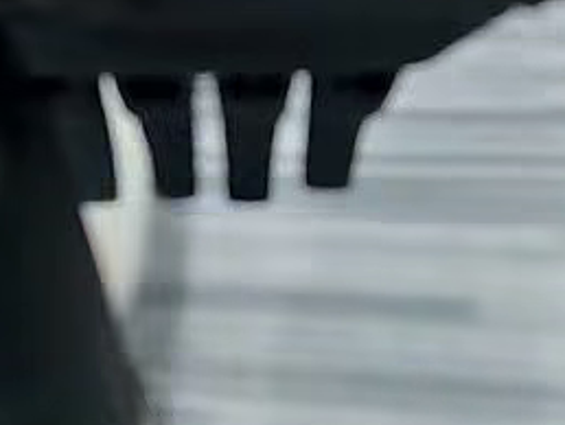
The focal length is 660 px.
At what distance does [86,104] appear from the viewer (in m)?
0.093

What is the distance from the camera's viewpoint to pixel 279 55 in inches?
2.84

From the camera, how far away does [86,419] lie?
0.083 m

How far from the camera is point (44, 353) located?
7.6 centimetres

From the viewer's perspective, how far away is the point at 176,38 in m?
0.066

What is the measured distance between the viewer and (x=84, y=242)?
7.9 centimetres

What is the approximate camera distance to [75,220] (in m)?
0.077

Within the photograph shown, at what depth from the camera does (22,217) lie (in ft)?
0.228

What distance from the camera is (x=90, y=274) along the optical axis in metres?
0.081
